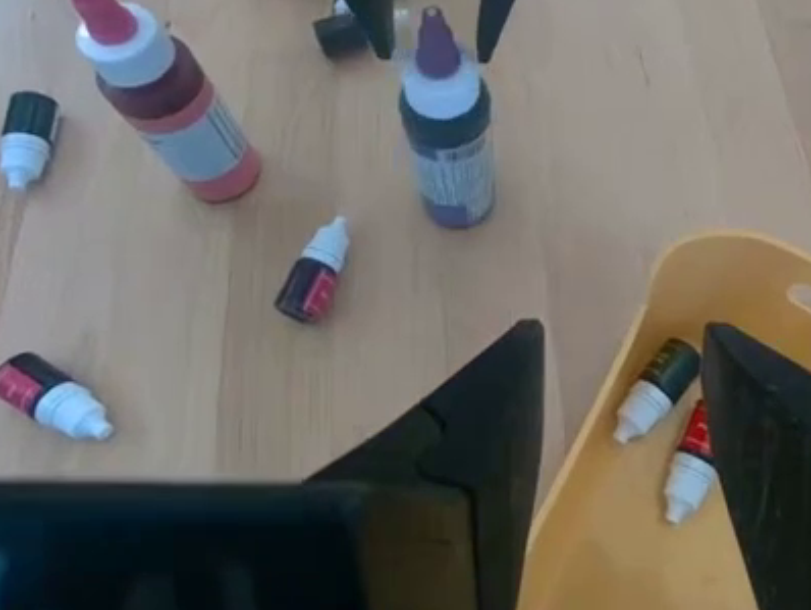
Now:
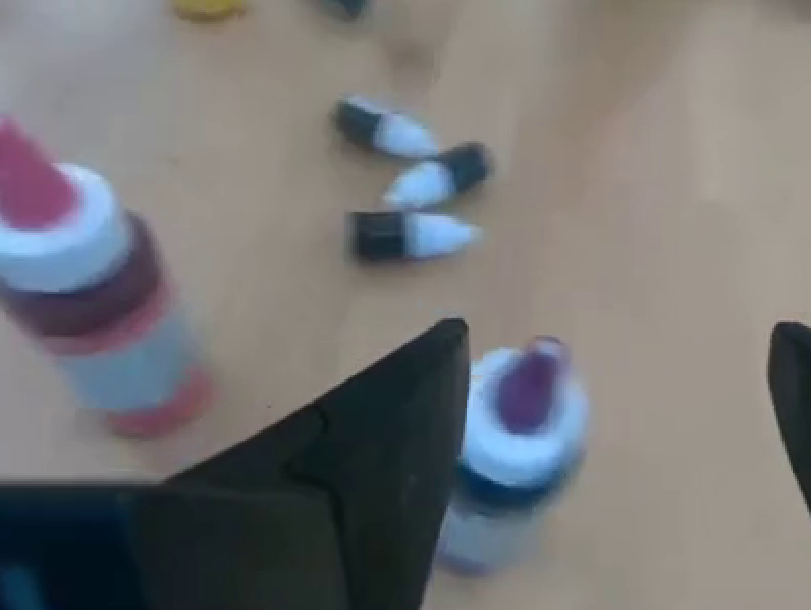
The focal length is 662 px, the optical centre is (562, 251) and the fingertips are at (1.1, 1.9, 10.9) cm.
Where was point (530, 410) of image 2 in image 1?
[443, 60]
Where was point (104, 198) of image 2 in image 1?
[150, 19]
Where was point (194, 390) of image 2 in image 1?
[248, 167]
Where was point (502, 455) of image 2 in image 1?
[433, 96]
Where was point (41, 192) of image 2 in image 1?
[112, 17]
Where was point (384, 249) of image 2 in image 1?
[341, 44]
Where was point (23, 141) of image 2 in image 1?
out of view
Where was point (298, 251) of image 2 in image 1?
[283, 64]
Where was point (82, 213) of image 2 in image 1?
[140, 29]
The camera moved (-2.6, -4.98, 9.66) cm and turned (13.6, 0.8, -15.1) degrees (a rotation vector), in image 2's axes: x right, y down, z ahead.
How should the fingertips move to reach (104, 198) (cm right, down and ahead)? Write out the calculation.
Match in image 1: (150, 19)
Lens distortion: small
With the camera's turn undone = (150, 19) rotated by (-13.6, -0.8, 15.1) degrees = (217, 90)
Shift in x = 217 - 104 = 113 px
Pixels from centre = 217 - 562 = -345 px
Depth = (focal length * move right - pixels from centre * move ahead) / shift = (662 * (-2.6) - (-345) * 9.66) / 113 = (-1721.2 - (-3332.7)) / 113 = 1611.5 / 113 = 14.3 cm
Right of the camera = (x - centre x) * depth / focal length = (104 - 562) * 14.3 / 662 = -9.9 cm
Down from the camera = (y - centre y) * depth / focal length = (198 - 251) * 14.3 / 662 = -1.1 cm
Offset = (right, down, depth) - fingertips = (-9.9, -1.1, 14.3) - (1.1, 1.9, 10.9) = (-11.0, -3.0, 3.4) cm
Is that point where the fingertips would close? no
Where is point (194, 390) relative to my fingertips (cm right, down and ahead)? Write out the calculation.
Match in image 1: (248, 167)
Lens distortion: small
With the camera's turn undone = (248, 167) rotated by (-13.6, -0.8, 15.1) degrees = (254, 243)
Shift in y = 243 - 390 = -147 px
Pixels from centre = 243 - 251 = -8 px
Depth = (focal length * move down - pixels from centre * move ahead) / shift = (662 * (-4.98) - (-8) * 9.66) / (-147) = (-3296.76 - (-77.28)) / (-147) = -3219.48 / (-147) = 21.9 cm
Right of the camera = (x - centre x) * depth / focal length = (194 - 562) * 21.9 / 662 = -12.2 cm
Down from the camera = (y - centre y) * depth / focal length = (390 - 251) * 21.9 / 662 = 4.6 cm
Offset = (right, down, depth) - fingertips = (-12.2, 4.6, 21.9) - (1.1, 1.9, 10.9) = (-13.3, 2.7, 11.0) cm
Is that point where the fingertips would close? no
